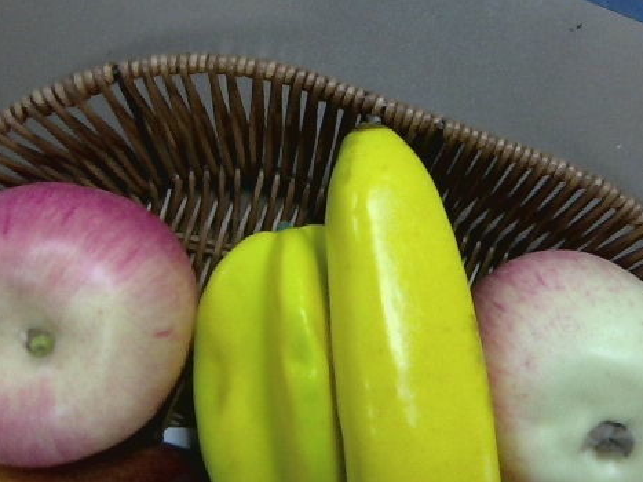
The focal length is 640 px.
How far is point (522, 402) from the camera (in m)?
0.17
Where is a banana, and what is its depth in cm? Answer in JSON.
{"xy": [413, 398], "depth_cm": 14.2}
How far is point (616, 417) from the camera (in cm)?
17.2
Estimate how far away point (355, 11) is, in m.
0.25
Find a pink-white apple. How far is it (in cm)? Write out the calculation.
Location: (61, 295)
Opposite edges: (61, 183), (61, 463)
Span in the image = 463 − 183 = 280 px
Physical span ≈ 7.7 cm
Depth = focal length × physical span ÷ span in the image = 640 × 7.7 ÷ 280 = 17.6 cm
